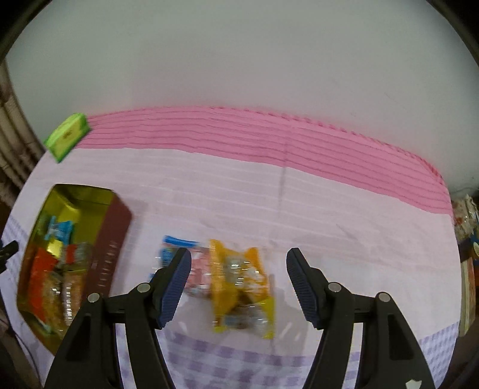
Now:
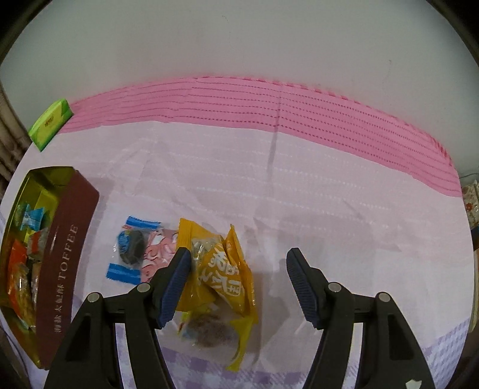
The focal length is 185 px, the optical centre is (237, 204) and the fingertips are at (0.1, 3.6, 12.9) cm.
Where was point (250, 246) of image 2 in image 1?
[267, 261]
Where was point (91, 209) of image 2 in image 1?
[126, 227]
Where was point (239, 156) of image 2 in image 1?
[255, 188]
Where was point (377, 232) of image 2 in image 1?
[368, 250]
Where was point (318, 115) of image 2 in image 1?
[320, 149]
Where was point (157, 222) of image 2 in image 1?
[194, 241]
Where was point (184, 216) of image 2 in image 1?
[213, 237]
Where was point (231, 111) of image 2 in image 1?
[245, 145]
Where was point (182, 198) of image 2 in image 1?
[210, 221]
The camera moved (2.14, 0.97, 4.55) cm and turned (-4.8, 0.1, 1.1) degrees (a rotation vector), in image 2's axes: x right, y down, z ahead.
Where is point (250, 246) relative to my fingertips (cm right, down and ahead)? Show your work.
Same point in image 1: (267, 261)
Lens distortion: small
Without the rotation = (267, 261) rotated by (4.8, -0.1, -1.1) degrees = (267, 244)
Parallax in x = 267 - 250 = 17 px
Pixels from centre = 267 - 237 = 30 px
Depth = (focal length * move right - pixels from centre * move ahead) / parallax = (185 * 2.14 - 30 * 4.55) / 17 = (395.9 - 136.5) / 17 = 259.4 / 17 = 15.3 cm
Right of the camera = (x - centre x) * depth / focal length = (250 - 237) * 15.3 / 185 = 1.1 cm
Down from the camera = (y - centre y) * depth / focal length = (246 - 204) * 15.3 / 185 = 3.5 cm
From the fingertips = (right, down, depth) - fingertips = (1.1, 3.5, 15.3) - (0.1, 3.6, 12.9) = (1.0, -0.1, 2.4) cm
Between the fingers? no
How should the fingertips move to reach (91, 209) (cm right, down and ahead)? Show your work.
Same point in image 1: (126, 227)
Lens distortion: too large to triangulate
Depth ≈ 15.8 cm
Right of the camera ≈ -16.2 cm
Down from the camera ≈ 0.6 cm
From the fingertips = (right, down, depth) - fingertips = (-16.2, 0.6, 15.8) - (0.1, 3.6, 12.9) = (-16.3, -3.0, 2.9) cm
Between the fingers? no
